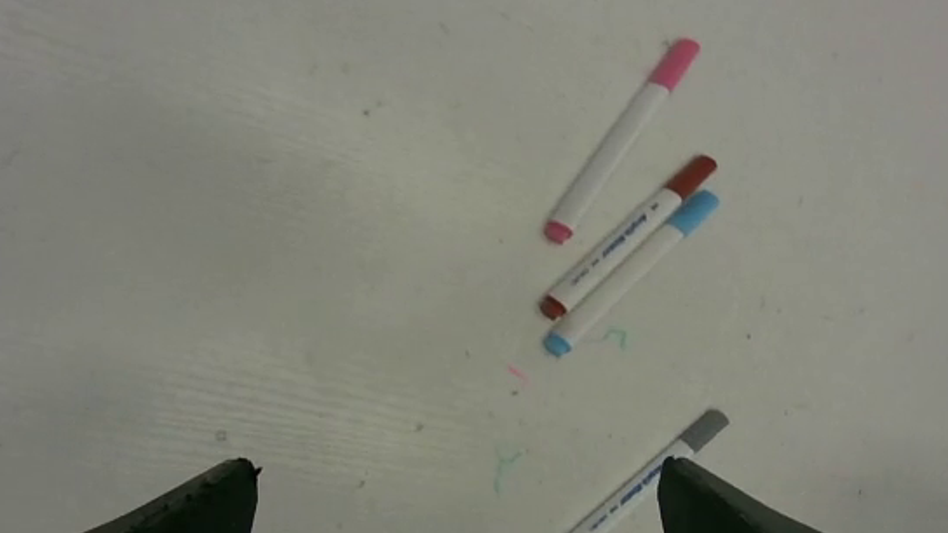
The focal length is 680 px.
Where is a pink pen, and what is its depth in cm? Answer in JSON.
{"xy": [677, 60], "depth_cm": 32.9}
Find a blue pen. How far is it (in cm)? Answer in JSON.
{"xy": [699, 206], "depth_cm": 35.7}
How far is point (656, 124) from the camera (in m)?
0.34
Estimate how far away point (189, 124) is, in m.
0.25
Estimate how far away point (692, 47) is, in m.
0.33
